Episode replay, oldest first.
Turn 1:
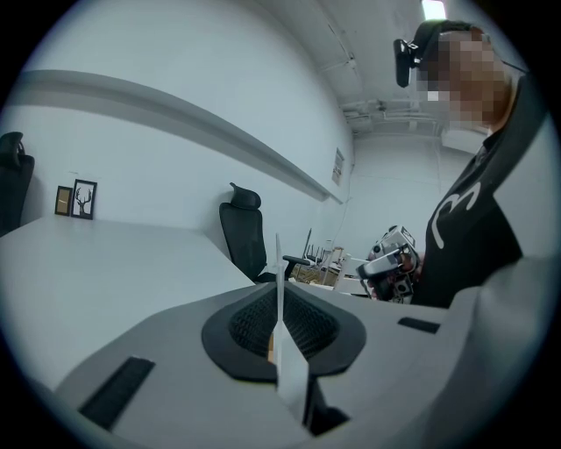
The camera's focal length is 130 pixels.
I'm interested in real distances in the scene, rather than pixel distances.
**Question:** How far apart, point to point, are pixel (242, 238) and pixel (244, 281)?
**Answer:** Around 47.6 cm, point to point.

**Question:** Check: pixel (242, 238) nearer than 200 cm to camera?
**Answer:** yes

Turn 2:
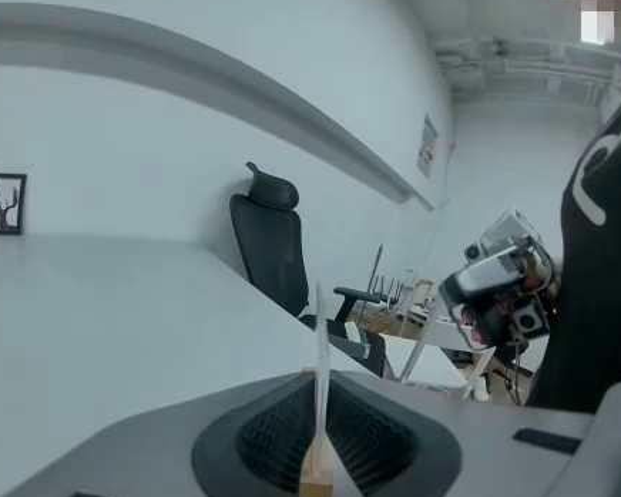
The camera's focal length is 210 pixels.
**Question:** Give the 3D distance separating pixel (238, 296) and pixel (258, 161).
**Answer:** Roughly 72.8 cm in a straight line.

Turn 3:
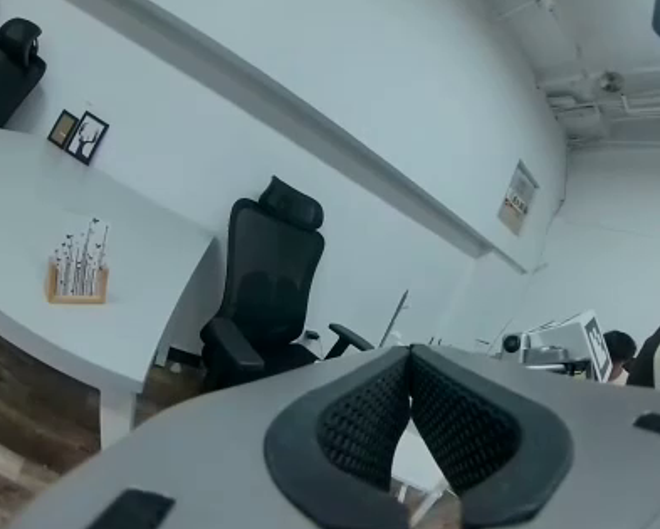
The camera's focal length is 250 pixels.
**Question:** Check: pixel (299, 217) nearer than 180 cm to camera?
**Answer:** yes

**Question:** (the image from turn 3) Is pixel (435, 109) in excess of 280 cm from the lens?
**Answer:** no

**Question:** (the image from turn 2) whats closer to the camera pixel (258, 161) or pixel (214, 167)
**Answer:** Pixel (214, 167) is closest.

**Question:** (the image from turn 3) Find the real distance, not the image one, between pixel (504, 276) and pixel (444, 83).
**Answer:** Somewhere around 158.6 cm.

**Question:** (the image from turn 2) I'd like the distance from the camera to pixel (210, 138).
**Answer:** Maybe 78.7 cm.

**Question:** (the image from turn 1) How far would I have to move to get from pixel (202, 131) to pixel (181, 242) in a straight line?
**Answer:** roughly 69.2 cm

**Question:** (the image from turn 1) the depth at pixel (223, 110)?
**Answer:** Pixel (223, 110) sits about 61.5 cm away.

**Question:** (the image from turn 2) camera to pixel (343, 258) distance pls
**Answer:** Estimated at 153.2 cm.

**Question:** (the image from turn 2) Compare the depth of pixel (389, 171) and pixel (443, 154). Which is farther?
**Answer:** That's pixel (443, 154).

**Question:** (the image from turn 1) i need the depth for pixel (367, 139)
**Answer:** 215.4 cm from the camera.

